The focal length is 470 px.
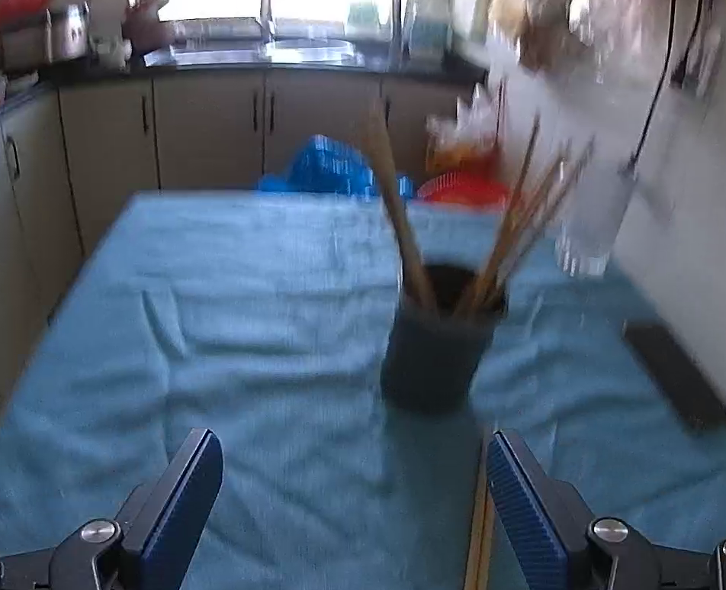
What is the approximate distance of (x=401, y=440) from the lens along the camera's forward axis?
0.337 metres

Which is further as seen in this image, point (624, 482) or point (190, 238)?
point (190, 238)

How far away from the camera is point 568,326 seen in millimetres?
484

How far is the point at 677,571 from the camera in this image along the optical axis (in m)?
0.061

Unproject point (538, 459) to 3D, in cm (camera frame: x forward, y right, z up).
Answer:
(33.4, 13.8, -12.7)

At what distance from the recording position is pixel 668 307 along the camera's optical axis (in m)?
0.660

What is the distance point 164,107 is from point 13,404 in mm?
1297

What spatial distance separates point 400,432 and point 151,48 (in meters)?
1.758

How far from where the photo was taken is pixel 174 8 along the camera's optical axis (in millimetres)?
1603

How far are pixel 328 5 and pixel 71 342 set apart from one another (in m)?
1.871

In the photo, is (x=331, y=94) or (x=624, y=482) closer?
(x=624, y=482)

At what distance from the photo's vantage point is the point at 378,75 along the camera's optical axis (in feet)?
4.499

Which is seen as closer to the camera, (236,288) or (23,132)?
(236,288)

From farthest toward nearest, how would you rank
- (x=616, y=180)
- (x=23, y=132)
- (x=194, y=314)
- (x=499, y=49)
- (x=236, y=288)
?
(x=499, y=49) → (x=23, y=132) → (x=616, y=180) → (x=236, y=288) → (x=194, y=314)

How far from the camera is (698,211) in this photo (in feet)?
1.928

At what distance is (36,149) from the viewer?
1154 mm

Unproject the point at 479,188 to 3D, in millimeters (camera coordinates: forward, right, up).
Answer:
(1058, 272, 251)

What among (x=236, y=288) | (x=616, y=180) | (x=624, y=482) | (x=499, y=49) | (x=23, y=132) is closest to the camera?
(x=624, y=482)

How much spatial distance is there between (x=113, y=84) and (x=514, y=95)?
1.241 meters

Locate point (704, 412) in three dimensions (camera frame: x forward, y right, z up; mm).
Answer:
(380, 354, -117)

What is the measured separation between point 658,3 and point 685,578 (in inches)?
34.05

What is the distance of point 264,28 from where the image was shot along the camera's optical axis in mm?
1597

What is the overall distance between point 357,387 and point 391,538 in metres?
0.134
